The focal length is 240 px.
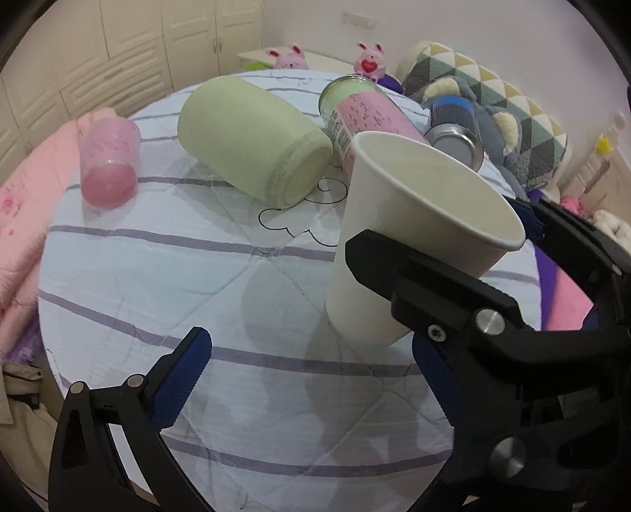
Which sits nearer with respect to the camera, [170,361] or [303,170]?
[170,361]

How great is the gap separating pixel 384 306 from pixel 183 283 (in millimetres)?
118

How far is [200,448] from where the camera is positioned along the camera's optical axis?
0.089 metres

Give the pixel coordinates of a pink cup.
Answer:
(109, 162)

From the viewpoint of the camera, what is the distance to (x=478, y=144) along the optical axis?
0.543 feet

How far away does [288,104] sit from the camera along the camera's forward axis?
148 mm

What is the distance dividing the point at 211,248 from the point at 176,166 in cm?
10.4

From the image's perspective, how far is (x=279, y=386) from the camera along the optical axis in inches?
4.45

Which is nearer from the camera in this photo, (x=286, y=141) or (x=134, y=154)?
(x=286, y=141)

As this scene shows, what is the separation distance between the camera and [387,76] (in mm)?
704

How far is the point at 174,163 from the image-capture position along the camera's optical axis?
19.0 centimetres

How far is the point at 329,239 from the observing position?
6.33 inches

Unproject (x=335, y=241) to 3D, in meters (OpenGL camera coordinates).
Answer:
(0.017, 0.012, -0.161)

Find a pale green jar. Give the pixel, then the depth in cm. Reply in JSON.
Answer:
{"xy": [252, 142], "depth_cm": 13.1}

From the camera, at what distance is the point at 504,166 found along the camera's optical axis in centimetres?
54.3

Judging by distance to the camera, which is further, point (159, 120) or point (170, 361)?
point (159, 120)

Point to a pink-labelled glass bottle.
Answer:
[363, 114]

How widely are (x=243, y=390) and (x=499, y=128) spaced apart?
885 mm

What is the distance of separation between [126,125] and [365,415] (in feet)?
0.949

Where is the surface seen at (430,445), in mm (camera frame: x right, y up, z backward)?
(68, -106, -95)

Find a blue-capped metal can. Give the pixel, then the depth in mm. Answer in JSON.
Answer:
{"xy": [458, 130], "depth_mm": 166}
